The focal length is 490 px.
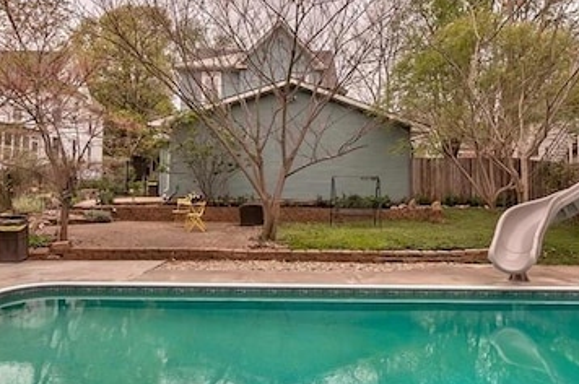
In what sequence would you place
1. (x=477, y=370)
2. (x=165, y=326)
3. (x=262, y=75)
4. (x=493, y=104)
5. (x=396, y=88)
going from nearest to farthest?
(x=477, y=370), (x=165, y=326), (x=262, y=75), (x=493, y=104), (x=396, y=88)

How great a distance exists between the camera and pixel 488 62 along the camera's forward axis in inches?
490

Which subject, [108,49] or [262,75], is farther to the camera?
[108,49]

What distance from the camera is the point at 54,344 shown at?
6.11 m

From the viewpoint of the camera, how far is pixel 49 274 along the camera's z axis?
8.62 m

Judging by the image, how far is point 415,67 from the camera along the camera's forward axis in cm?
1403

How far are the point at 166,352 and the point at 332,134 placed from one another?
1111cm

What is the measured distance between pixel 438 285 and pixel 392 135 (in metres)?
8.95

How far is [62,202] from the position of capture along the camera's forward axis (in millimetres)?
10084

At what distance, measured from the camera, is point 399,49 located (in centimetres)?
1298

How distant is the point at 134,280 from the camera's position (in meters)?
8.17

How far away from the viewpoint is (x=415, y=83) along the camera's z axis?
47.4ft

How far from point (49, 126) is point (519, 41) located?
10.9 m

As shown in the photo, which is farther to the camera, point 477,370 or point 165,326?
point 165,326

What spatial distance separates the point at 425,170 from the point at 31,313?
12.9 m

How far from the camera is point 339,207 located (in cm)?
1428

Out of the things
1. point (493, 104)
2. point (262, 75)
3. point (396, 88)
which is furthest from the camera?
point (396, 88)

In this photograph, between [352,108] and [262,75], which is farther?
[352,108]

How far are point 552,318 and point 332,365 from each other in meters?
3.75

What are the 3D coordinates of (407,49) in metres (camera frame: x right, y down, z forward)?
(3.38, -4.08, 13.81)

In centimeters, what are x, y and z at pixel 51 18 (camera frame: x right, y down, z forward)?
(-515, -377, 1058)

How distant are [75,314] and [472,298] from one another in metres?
6.00

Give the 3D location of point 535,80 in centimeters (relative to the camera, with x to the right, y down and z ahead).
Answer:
(570, -259, 1116)
